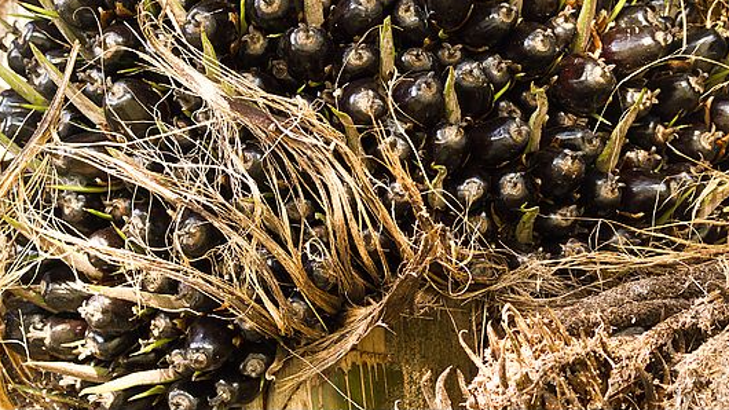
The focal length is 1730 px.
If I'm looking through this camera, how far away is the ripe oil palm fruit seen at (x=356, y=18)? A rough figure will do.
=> 87 centimeters
